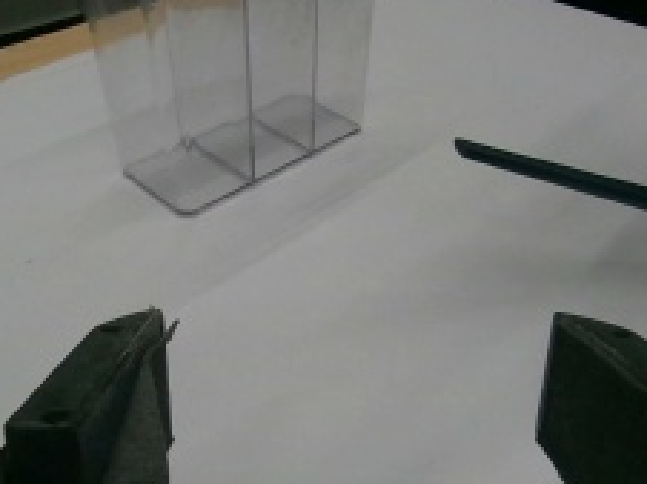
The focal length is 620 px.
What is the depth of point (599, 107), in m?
0.381
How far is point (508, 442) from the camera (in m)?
0.211
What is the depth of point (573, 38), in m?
0.454
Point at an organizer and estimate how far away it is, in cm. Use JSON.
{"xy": [230, 58], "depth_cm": 26.0}
